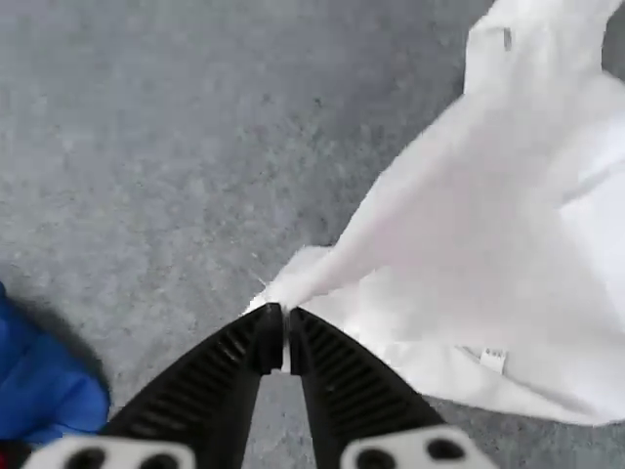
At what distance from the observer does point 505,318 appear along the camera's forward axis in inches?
9.48

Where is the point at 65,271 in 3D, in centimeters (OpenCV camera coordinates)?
(-16.8, 2.8, 31.7)

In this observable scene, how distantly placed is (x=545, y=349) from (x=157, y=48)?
1.000 ft

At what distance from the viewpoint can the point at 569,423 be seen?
0.869 feet

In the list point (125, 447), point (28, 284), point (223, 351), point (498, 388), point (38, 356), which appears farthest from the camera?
point (28, 284)

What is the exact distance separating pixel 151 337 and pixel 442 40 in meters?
0.27

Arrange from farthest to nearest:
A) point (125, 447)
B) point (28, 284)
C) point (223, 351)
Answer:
point (28, 284), point (223, 351), point (125, 447)

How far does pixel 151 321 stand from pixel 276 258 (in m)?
0.10

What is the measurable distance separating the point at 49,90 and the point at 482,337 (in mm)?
331

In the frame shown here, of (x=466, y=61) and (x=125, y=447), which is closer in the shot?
(x=125, y=447)

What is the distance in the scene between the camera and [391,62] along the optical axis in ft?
0.93

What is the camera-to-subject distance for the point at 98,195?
1.029 feet

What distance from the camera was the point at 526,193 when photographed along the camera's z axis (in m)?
0.24

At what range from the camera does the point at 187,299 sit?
0.992 feet

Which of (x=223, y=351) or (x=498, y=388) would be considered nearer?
(x=223, y=351)

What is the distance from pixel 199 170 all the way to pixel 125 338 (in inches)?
5.02

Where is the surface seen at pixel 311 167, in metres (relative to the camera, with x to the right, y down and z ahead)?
(0.006, -0.042, 0.290)

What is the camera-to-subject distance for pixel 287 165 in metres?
0.29

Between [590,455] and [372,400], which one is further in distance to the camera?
[590,455]

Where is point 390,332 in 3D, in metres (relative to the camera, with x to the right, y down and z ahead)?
(0.046, 0.053, 0.234)

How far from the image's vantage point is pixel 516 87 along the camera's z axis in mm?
243

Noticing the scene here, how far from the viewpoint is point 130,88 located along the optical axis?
310 mm

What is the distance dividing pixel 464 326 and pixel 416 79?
6.02 inches
